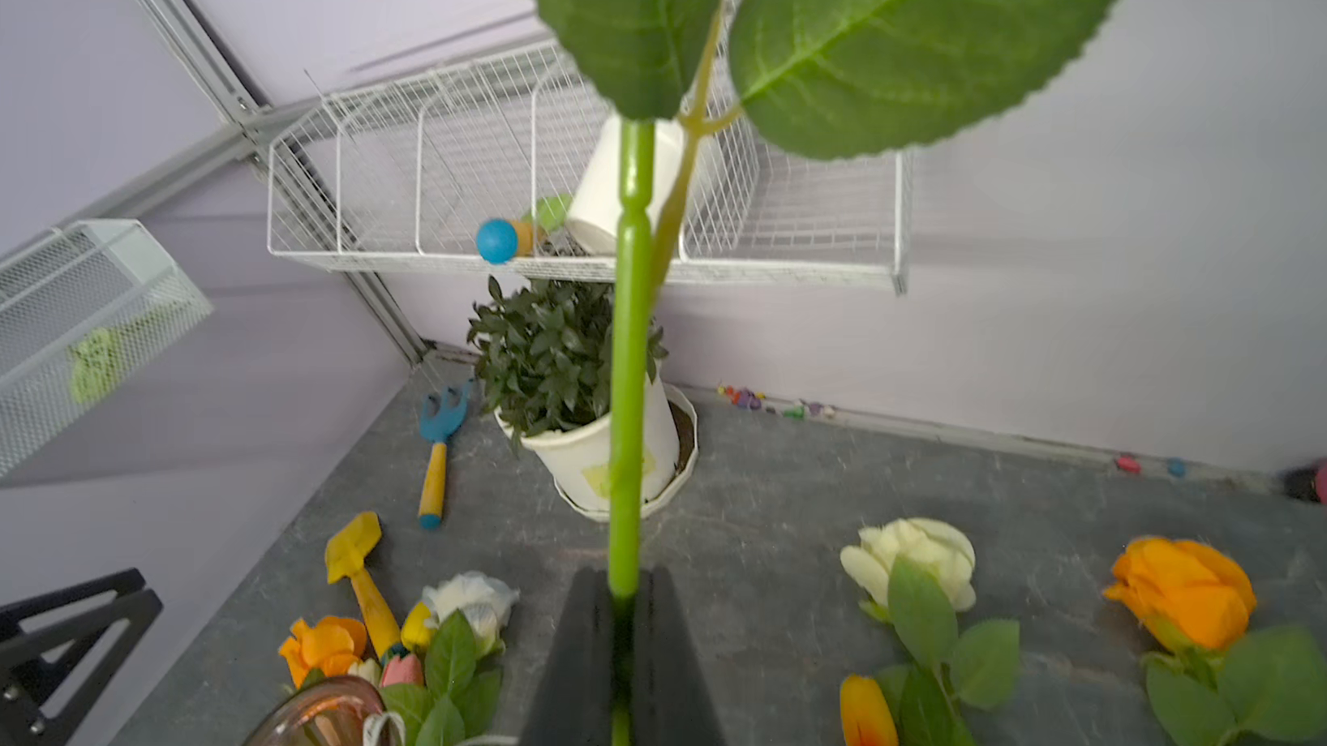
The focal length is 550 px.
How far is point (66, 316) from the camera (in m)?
0.55
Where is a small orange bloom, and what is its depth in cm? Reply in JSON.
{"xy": [1185, 589], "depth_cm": 33.0}
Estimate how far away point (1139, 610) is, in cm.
35.4
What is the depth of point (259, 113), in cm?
68.2
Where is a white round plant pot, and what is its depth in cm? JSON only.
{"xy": [573, 454], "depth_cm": 47.4}
